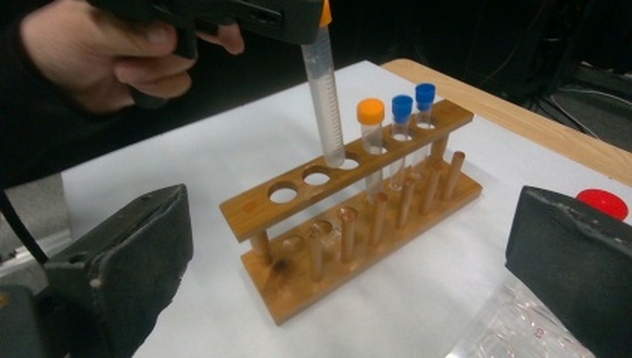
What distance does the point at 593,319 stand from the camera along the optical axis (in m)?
0.064

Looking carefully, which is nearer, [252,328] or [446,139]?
[252,328]

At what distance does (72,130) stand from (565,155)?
20.44 inches

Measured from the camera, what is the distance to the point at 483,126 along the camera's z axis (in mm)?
428

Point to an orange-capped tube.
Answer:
(370, 137)

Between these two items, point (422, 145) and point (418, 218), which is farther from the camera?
point (418, 218)

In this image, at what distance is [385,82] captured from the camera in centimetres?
53.5

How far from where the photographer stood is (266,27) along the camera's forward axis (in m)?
0.165

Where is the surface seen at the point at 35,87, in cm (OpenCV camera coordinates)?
(-17.0, -5.5, 19.4)

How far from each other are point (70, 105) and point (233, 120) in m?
0.275

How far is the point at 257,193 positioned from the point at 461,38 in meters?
1.484

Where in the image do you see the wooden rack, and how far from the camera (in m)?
(358, 179), 0.253 m

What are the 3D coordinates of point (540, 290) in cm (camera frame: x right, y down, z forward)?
(5.4, 2.7, 7.7)

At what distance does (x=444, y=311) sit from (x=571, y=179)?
0.223 m

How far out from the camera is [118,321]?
2.35 inches

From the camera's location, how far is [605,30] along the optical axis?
5.290 feet

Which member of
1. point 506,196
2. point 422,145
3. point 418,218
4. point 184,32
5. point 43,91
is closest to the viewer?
point 184,32

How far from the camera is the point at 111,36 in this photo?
0.172 meters

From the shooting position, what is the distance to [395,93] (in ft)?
1.667
